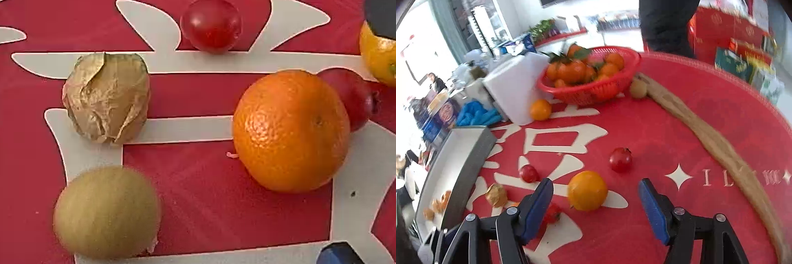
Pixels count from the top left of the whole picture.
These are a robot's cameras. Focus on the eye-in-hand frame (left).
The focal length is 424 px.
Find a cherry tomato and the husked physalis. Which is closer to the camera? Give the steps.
Cherry tomato: at (210, 23), depth ≈ 14.7 cm
Husked physalis: at (107, 98), depth ≈ 11.8 cm
Comparison: 11.8 < 14.7
Closer to the camera: husked physalis
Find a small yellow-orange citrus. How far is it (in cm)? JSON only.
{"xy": [395, 61], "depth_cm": 13.2}
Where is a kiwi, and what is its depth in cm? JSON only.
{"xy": [107, 212], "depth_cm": 9.9}
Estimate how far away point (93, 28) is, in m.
0.167
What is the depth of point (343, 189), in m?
0.124
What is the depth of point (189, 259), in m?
0.112
